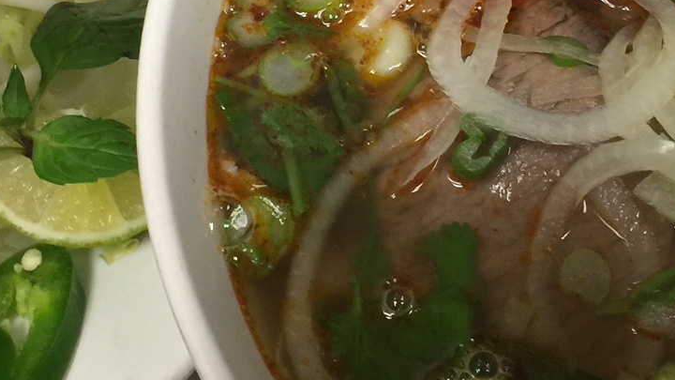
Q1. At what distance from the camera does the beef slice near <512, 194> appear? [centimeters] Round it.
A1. The beef slice near <512, 194> sits about 24 centimeters away.

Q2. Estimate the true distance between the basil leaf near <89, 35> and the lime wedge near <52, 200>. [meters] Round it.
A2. Roughly 0.04 meters.

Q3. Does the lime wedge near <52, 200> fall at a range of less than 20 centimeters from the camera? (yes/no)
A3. No.

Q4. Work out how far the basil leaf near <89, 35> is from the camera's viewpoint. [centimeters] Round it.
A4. It's roughly 27 centimeters from the lens.

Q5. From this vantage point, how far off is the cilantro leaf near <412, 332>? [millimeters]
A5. The cilantro leaf near <412, 332> sits about 235 millimeters away.

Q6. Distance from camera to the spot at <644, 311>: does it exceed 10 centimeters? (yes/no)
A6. Yes.

